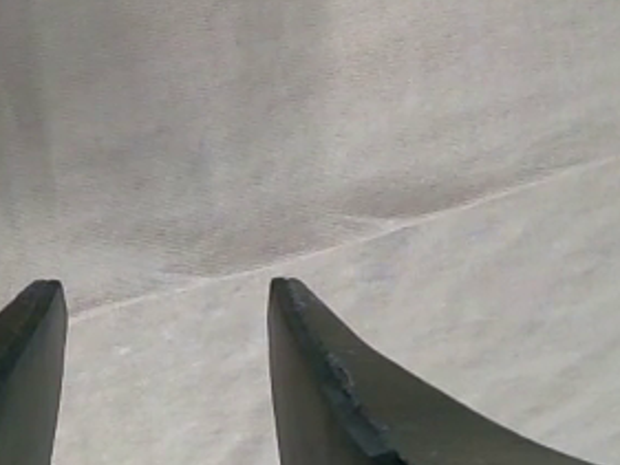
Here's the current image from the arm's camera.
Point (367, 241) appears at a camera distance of 18.5 centimeters.
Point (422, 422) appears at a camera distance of 8.9 centimeters.
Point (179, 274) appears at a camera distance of 17.4 centimeters.
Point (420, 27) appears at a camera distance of 15.4 centimeters.
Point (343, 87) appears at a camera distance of 15.8 centimeters.
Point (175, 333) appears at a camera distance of 18.9 centimeters.
